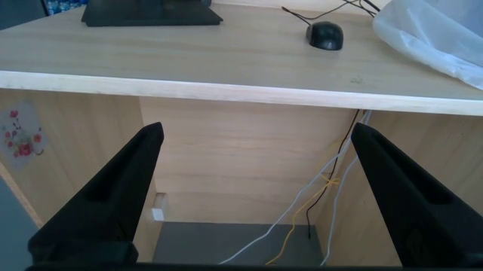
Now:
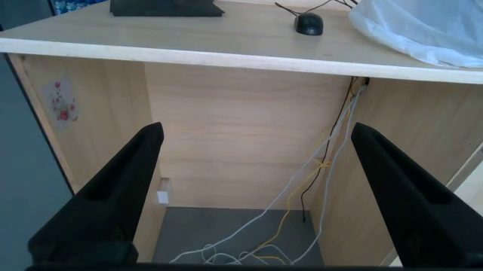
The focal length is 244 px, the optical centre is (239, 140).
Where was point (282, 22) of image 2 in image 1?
[291, 30]
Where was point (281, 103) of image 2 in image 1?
[286, 116]
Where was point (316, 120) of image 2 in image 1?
[325, 134]
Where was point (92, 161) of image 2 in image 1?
[68, 195]
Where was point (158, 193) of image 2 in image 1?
[152, 209]
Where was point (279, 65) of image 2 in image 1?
[295, 99]
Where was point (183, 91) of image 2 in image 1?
[178, 103]
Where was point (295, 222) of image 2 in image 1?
[300, 239]
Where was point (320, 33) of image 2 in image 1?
[339, 47]
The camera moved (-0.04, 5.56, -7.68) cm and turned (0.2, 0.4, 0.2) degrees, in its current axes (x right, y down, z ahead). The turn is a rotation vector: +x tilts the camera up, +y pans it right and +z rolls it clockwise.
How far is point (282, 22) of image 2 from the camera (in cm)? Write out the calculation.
Match in image 1: (291, 30)
Lens distortion: small
With the camera's turn undone = (291, 30) rotated by (-0.2, -0.4, -0.2) degrees = (289, 31)
Shift in y = 31 - 22 = 9 px, too small to triangulate
Depth ≈ 49.5 cm
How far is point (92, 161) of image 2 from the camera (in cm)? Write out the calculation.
Match in image 1: (68, 195)
Lens distortion: small
With the camera's turn undone = (68, 195) rotated by (-0.2, -0.4, -0.2) degrees = (66, 197)
Shift in y = 197 - 161 = 36 px
Pixels from centre = 197 - 140 = 57 px
Depth = (focal length * move down - pixels from centre * move ahead) / shift = (244 * 5.56 - 57 * (-7.68)) / 36 = (1356.64 - (-437.76)) / 36 = 1794.4 / 36 = 49.8 cm
